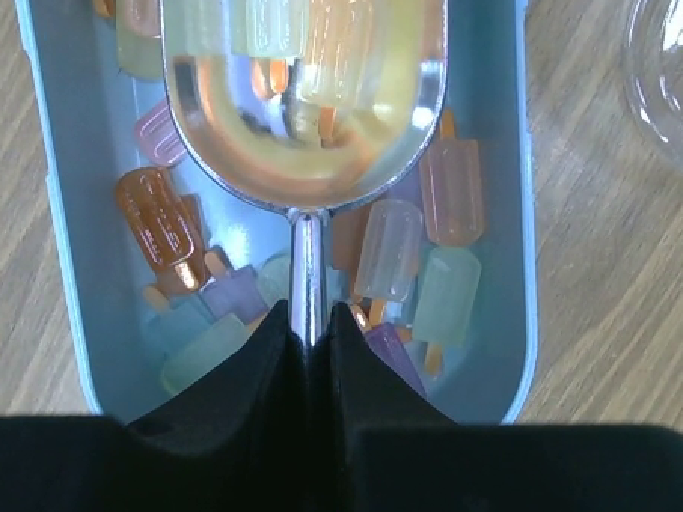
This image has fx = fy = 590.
Can you see whether the silver scoop at pixel (288, 166) or pixel (501, 324) is farther from the camera?

pixel (501, 324)

Can you see whether pixel (160, 65) or pixel (74, 478) is farther from the camera?

pixel (160, 65)

Can you see whether pixel (118, 204) or the light blue oval tin at pixel (55, 173) is farther from the camera?

pixel (118, 204)

Where along the depth axis is pixel (600, 241), counting from the camera?

6.8 inches

